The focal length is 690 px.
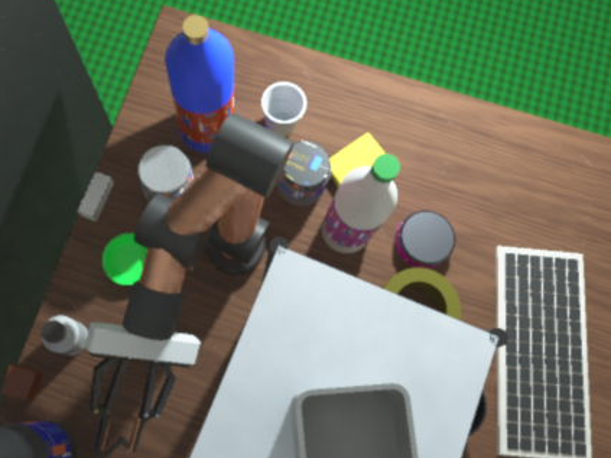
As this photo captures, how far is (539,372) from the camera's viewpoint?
103.3cm

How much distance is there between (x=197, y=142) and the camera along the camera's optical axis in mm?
1041

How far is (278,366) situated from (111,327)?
11.30 inches

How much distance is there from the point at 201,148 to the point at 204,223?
0.313m

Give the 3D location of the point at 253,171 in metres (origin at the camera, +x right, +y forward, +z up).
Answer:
(-0.054, 0.706, 0.060)

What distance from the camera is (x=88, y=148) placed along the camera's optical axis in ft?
5.627

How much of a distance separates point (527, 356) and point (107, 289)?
0.627 meters

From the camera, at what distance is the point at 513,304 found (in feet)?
3.457

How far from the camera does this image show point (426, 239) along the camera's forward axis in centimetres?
104.6

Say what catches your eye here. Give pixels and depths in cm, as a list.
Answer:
- cup [283, 107]: 109.2 cm
- bottle [64, 335]: 89.5 cm
- bowl [123, 259]: 102.4 cm

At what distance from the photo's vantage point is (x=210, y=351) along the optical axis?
1.009m

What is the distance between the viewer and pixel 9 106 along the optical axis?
120.3cm

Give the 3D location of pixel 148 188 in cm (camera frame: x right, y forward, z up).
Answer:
(-21.1, 90.6, 5.4)

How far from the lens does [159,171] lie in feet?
2.992
